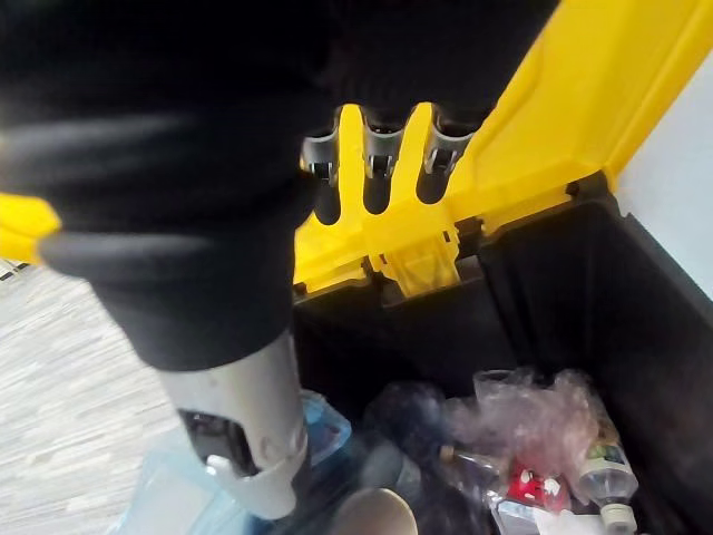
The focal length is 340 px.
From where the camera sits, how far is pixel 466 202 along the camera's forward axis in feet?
0.945

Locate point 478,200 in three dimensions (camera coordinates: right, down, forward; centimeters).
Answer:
(11.2, -6.8, 28.8)

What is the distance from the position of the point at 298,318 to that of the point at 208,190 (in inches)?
13.32

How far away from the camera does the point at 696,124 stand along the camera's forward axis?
0.928 feet

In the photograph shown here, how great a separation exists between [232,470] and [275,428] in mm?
12

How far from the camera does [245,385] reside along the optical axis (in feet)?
0.200

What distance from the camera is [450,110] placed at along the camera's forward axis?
84 mm

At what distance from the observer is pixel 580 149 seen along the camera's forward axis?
10.40 inches

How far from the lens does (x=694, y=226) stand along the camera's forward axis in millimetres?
354

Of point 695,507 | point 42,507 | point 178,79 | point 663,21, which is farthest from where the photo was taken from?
point 42,507

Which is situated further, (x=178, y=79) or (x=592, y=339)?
(x=592, y=339)

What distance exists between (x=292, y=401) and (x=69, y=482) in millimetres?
1417

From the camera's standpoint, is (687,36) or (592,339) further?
(592,339)

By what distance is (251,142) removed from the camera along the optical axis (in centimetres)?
4.4

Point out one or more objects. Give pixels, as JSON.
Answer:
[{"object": "yellow-lidded trash can", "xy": [557, 290]}]

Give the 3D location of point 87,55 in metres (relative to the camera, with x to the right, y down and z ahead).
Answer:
(-0.027, -0.023, 0.034)

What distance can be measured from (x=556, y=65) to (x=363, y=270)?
0.211 m

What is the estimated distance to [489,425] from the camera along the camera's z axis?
16.54 inches
